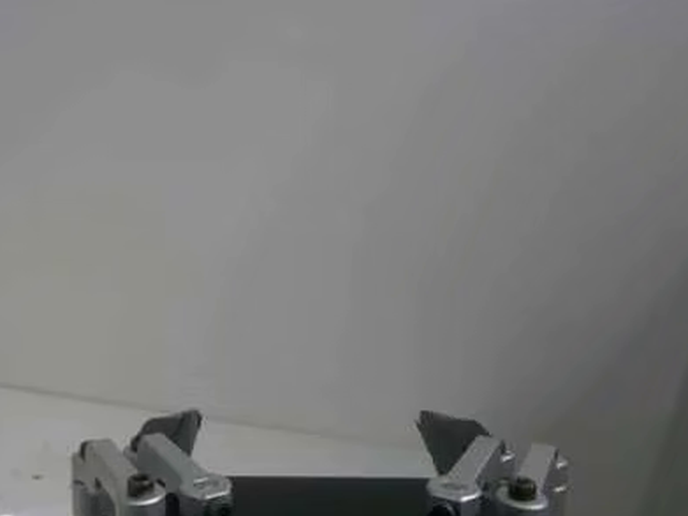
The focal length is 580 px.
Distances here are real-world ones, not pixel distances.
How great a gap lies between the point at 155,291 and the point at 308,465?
0.687ft

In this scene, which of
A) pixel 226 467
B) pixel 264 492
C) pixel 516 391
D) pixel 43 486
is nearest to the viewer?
pixel 264 492

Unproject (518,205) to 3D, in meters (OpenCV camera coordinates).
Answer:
(0.154, -0.046, 0.536)

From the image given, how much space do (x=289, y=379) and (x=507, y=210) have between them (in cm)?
25.3

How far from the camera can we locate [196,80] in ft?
1.635

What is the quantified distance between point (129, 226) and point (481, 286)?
1.073ft

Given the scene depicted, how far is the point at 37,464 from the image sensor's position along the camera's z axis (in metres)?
0.405

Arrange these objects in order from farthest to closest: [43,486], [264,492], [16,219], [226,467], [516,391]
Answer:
[516,391], [16,219], [226,467], [43,486], [264,492]

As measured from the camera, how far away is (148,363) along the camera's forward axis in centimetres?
53.0

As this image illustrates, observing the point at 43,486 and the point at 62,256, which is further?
the point at 62,256

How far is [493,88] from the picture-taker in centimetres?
52.0

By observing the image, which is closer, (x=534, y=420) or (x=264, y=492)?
(x=264, y=492)

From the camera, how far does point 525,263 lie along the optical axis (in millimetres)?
544

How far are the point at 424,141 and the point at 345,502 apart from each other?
0.412 metres

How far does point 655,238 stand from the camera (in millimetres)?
552

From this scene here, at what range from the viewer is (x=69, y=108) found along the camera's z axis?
1.616 feet

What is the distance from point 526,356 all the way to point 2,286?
0.498 meters

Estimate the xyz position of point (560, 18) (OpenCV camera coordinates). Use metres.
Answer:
(0.181, -0.202, 0.517)

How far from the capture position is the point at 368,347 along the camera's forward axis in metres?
0.544

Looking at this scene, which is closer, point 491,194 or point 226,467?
point 226,467

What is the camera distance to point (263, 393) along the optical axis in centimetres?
54.2

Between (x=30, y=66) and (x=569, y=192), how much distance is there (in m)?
0.489

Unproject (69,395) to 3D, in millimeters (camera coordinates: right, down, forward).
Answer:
(-267, 133, 529)
